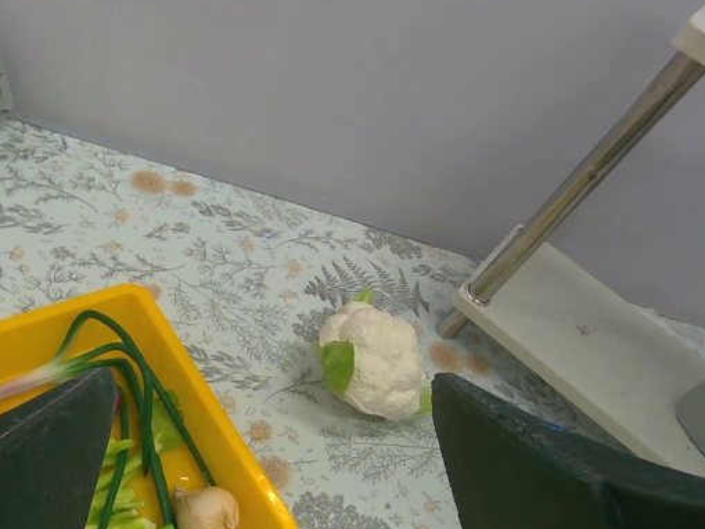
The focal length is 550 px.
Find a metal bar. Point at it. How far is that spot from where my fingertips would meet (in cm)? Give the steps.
Where the fingertips would meet: pixel (272, 385), depth ≈ 14.9 cm
Metal bar: pixel (680, 72), depth ≈ 37.1 cm
Ahead = object depth - fingertip depth = 37.1 - 14.9 = 22.2 cm
Right of the fingertips ≈ 28.0 cm
Down from the fingertips ≈ -18.9 cm
Total distance = √(ahead² + right² + down²) = √(22.2² + 28.0² + (-18.9)²) = 40.4 cm
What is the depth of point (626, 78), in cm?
54.8
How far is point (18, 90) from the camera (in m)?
0.605
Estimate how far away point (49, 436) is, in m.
0.109
